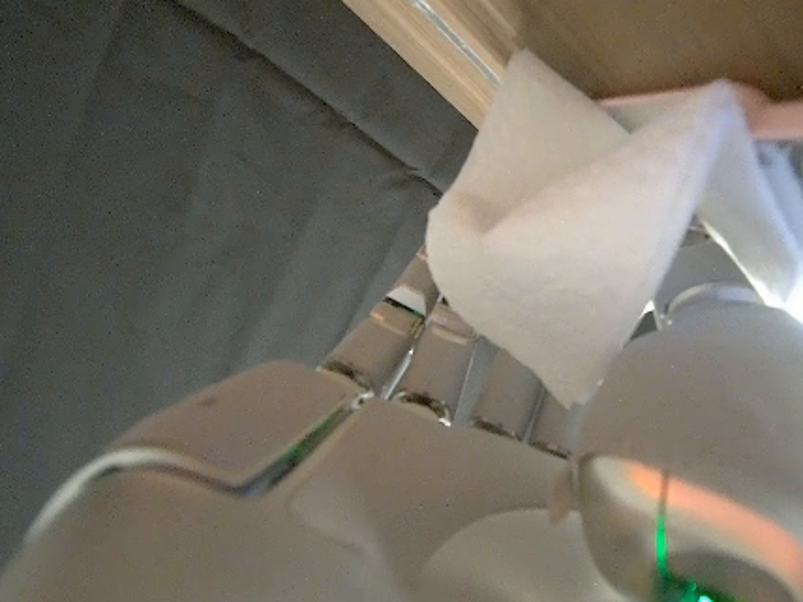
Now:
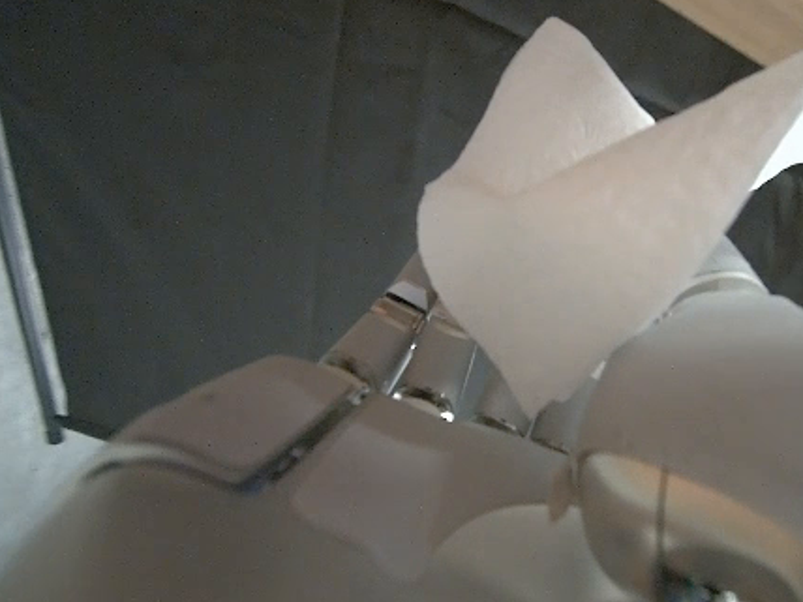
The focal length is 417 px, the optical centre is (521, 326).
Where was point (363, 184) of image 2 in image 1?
[115, 197]
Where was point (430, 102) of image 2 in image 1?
[219, 137]
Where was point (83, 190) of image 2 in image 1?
out of view
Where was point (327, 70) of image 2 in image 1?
[86, 62]
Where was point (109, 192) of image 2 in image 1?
out of view
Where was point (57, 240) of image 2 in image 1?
out of view
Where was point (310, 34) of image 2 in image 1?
[68, 18]
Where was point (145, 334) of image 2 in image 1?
out of view
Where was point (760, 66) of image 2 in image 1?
hidden
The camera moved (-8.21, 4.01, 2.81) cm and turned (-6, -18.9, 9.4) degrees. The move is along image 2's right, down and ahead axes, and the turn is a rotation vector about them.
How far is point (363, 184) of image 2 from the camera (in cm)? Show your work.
Same point in image 1: (115, 197)
Lens distortion: small, but non-square pixels can throw off triangulation
Depth by eye ≈ 48.1 cm
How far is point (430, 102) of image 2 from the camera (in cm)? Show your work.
Same point in image 1: (219, 137)
Lens distortion: small, but non-square pixels can throw off triangulation
Depth by eye ≈ 43.9 cm
